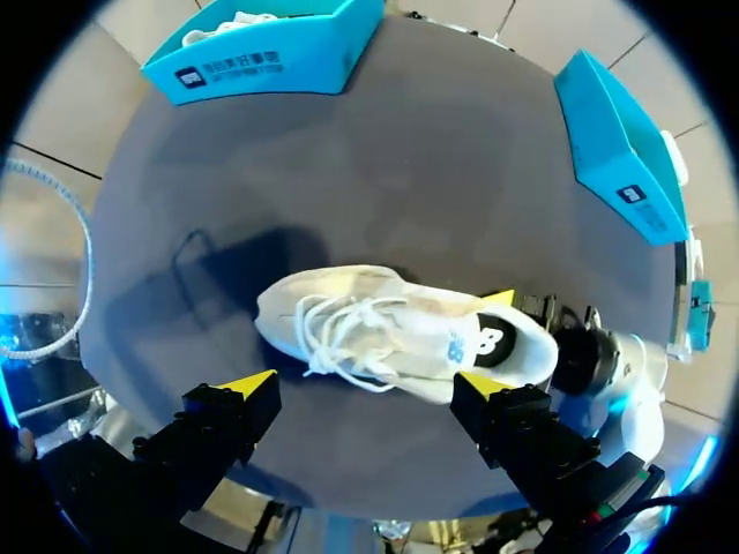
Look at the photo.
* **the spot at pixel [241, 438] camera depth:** 6 centimeters
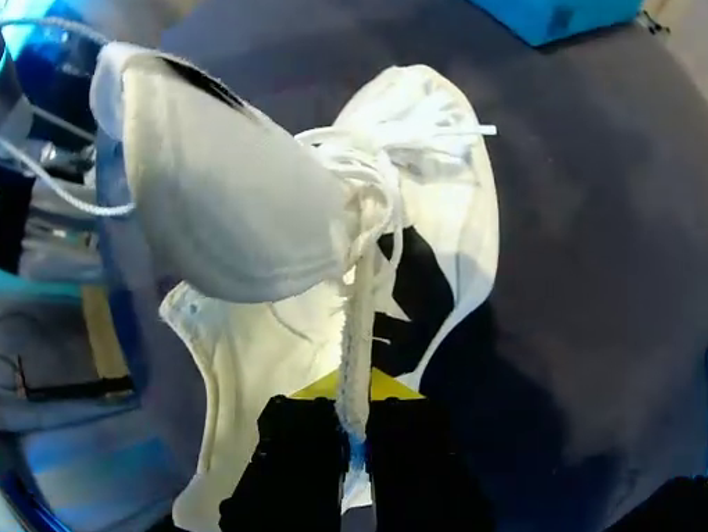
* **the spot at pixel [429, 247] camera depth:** 22 centimeters
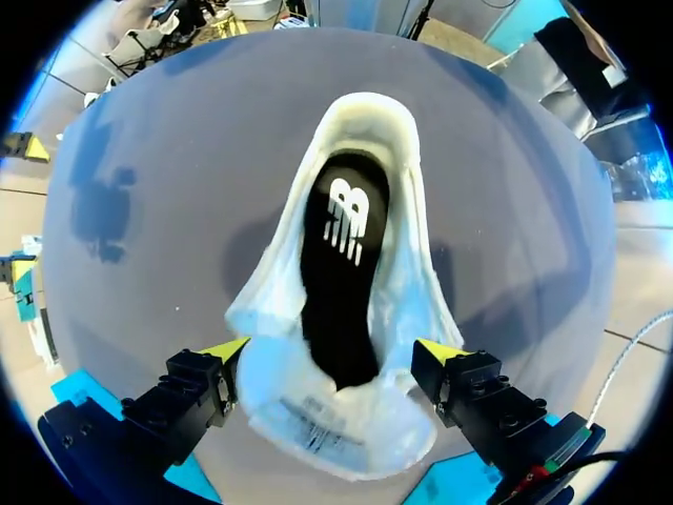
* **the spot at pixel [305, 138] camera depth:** 19 centimeters
